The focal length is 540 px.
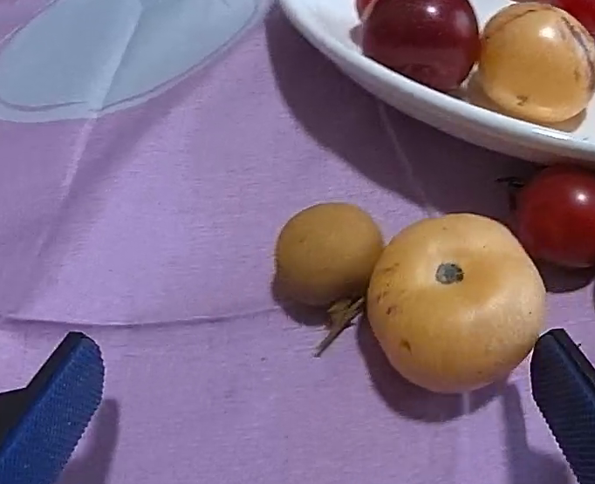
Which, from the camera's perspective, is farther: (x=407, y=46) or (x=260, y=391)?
(x=407, y=46)

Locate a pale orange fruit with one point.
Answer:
(452,303)

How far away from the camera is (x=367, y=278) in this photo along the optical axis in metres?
0.138

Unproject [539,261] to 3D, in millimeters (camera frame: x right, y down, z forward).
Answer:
(73, 7, 152)

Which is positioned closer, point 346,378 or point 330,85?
point 346,378

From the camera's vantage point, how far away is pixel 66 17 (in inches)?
11.14

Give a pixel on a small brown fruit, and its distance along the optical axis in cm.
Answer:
[329,253], 13.7 cm

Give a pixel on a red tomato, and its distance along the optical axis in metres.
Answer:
[570, 212], 0.132 metres

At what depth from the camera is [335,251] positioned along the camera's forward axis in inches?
5.37

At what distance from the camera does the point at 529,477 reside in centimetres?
11.5

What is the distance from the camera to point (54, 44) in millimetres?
263

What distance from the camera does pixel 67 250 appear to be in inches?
6.82

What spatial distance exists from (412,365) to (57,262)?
0.122 metres

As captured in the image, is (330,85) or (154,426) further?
(330,85)

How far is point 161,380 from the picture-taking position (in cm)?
14.3

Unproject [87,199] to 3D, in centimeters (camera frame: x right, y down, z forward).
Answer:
(-7.8, -1.4, 18.7)

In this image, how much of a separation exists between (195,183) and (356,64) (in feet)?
0.229

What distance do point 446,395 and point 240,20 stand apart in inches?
7.98

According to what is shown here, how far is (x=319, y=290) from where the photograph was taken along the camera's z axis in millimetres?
138

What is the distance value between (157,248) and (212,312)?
0.104ft

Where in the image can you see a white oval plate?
(488,112)
